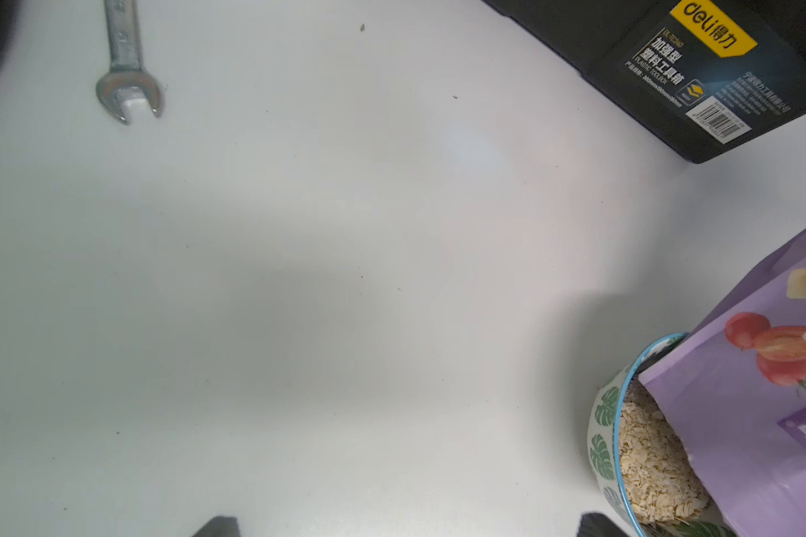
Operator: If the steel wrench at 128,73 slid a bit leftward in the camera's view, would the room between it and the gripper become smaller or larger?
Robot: larger
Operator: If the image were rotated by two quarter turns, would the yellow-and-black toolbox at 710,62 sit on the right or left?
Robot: left
